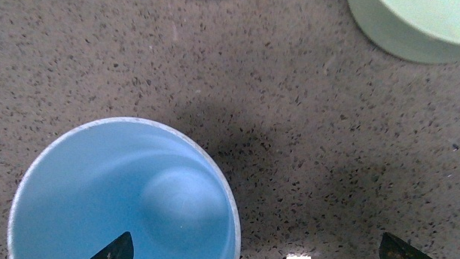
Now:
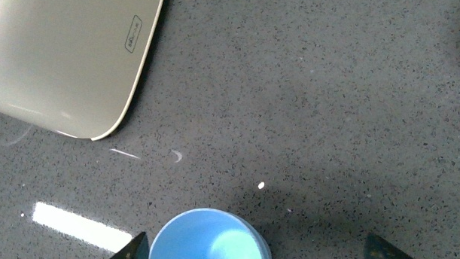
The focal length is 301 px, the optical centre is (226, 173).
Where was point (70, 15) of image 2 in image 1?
out of view
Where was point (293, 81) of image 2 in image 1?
out of view
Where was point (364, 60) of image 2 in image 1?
out of view
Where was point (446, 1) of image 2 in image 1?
out of view
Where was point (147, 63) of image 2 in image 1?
out of view
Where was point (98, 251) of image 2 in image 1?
out of view
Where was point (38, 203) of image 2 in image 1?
out of view
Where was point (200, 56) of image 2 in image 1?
out of view
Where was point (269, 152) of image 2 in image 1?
out of view
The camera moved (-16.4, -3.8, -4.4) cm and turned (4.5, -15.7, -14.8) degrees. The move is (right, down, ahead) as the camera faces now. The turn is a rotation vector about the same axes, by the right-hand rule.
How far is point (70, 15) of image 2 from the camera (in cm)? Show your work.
Match in image 1: out of view, so can't triangulate
Depth by eye ≈ 24.4 cm
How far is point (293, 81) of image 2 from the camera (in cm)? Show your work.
Match in image 1: out of view, so can't triangulate
Depth by eye ≈ 29.1 cm
